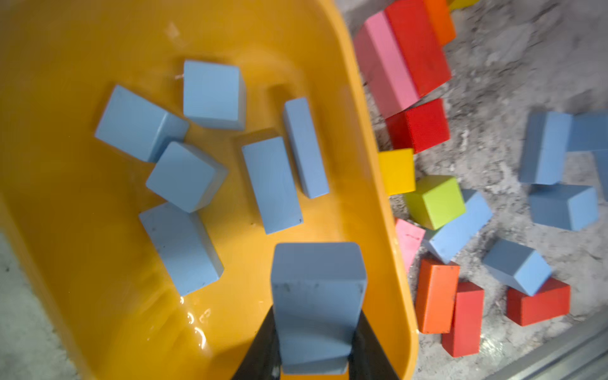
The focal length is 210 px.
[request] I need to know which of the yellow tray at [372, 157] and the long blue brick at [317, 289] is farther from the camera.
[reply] the yellow tray
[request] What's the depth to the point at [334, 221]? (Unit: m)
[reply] 0.170 metres
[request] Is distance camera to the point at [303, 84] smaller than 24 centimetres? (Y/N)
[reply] Y
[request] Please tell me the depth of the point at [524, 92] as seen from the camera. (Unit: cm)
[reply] 19.1 centimetres
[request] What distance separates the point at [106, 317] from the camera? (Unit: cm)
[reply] 11.0 centimetres
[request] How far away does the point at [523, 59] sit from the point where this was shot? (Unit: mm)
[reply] 187 millimetres
